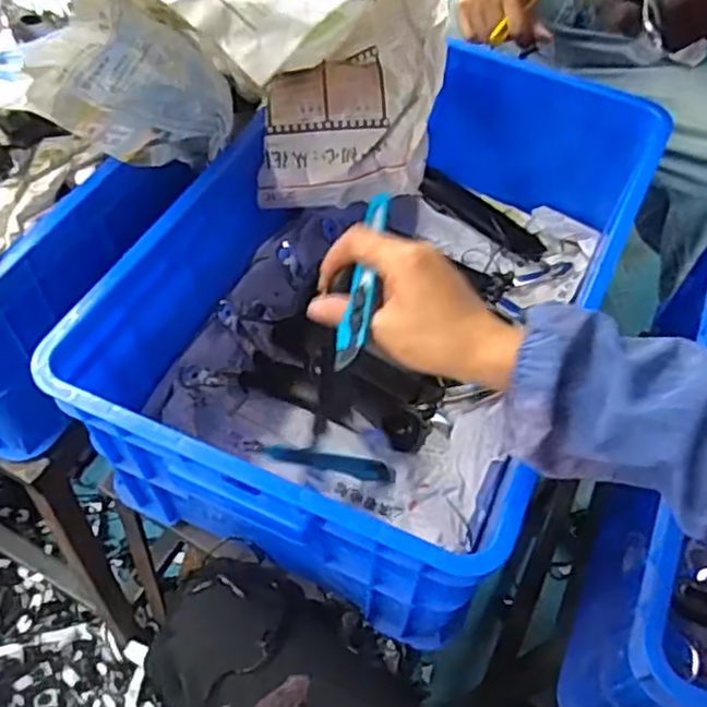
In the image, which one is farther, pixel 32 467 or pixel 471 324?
pixel 32 467

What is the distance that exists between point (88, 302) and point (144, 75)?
0.167 meters

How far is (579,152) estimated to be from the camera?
0.751 m

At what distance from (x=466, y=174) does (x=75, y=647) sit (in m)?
0.846

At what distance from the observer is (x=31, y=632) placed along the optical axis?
1.022 m

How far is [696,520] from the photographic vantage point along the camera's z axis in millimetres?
366

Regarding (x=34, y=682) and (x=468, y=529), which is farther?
(x=34, y=682)

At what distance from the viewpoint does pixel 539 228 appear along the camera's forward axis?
2.678 feet

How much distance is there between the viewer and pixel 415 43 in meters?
0.646

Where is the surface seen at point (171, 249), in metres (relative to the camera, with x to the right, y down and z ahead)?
(-0.152, -0.087, 0.596)

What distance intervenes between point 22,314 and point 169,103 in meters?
0.199

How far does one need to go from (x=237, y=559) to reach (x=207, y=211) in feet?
0.999

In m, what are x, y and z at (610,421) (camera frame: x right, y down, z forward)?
(0.135, 0.036, 0.375)

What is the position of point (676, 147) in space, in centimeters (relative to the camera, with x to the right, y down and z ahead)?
(41.0, -26.0, 90.5)

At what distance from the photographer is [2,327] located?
1.768ft

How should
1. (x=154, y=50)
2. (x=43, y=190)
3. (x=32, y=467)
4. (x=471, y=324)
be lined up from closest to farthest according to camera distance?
(x=471, y=324)
(x=154, y=50)
(x=43, y=190)
(x=32, y=467)

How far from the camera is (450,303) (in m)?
0.413

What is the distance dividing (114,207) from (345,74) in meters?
0.241

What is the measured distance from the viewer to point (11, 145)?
64.2cm

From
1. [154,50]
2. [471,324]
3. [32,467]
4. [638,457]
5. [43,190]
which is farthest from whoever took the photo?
[32,467]

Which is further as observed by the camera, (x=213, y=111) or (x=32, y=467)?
(x=32, y=467)

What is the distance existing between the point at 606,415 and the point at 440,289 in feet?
0.376

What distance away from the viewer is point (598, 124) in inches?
28.24
